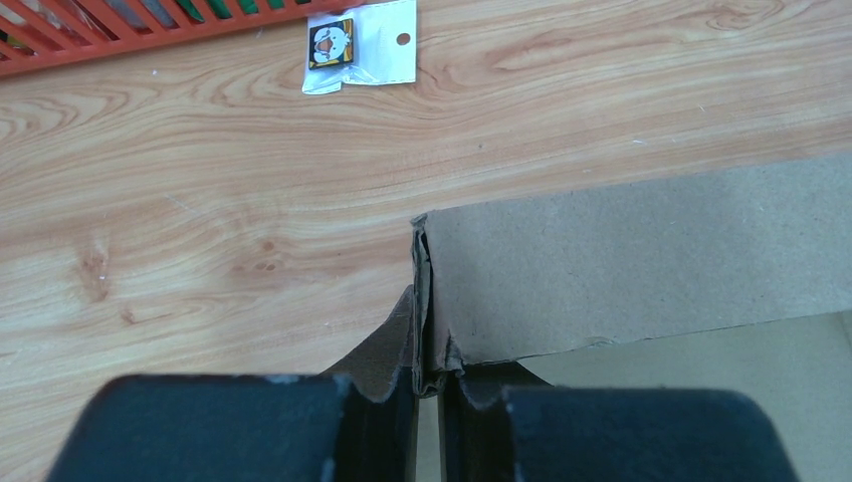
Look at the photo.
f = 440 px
Distance from the fingertips to the red basket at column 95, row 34: 226 mm.
In the pointing direction, the distance still to close between the jaws and the small packet at column 362, row 40 is 160 mm.
Compared with the fingertips, the cardboard at column 661, row 258 sits off to the side by 44 mm right.
To center on the small packet at column 362, row 40, the arm must translate left.
